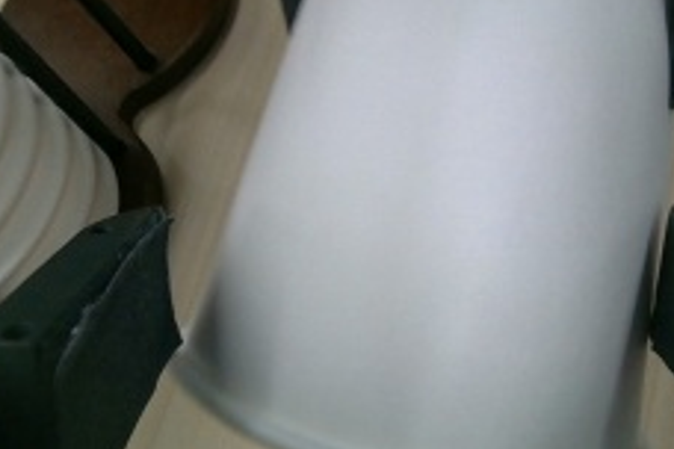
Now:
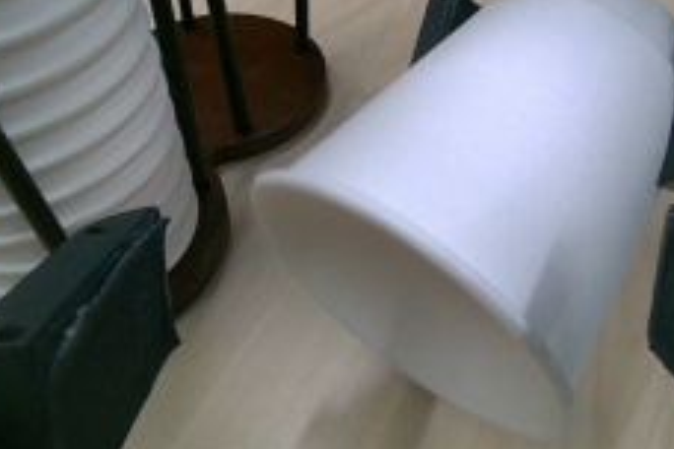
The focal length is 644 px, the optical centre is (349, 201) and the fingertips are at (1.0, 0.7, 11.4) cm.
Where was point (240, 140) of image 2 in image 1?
[147, 78]
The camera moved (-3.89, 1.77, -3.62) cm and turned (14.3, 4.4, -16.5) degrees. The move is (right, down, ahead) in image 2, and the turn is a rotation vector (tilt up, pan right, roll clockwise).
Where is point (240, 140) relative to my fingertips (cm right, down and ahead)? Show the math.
In image 1: (147, 78)
Lens distortion: small
Without the rotation = (147, 78) rotated by (-14.3, -4.4, 16.5) degrees = (119, 178)
Parallax in x = 119 − 240 = -121 px
Pixels from centre = 119 − 349 = -230 px
Depth = (focal length × move right − pixels from centre × move ahead) ÷ parallax = (644 × (-3.89) − (-230) × (-3.62)) ÷ (-121) = (-2505.16 − 832.6) ÷ (-121) = -3337.76 ÷ (-121) = 27.6 cm
Right of the camera = (x − centre x) × depth ÷ focal length = (240 − 349) × 27.6 ÷ 644 = -4.7 cm
Down from the camera = (y − centre y) × depth ÷ focal length = (140 − 201) × 27.6 ÷ 644 = -2.6 cm
From the fingertips = (right, down, depth) − fingertips = (-4.7, -2.6, 27.6) − (1.0, 0.7, 11.4) = (-5.7, -3.3, 16.2) cm
Would closing now pinch that exact spot? no
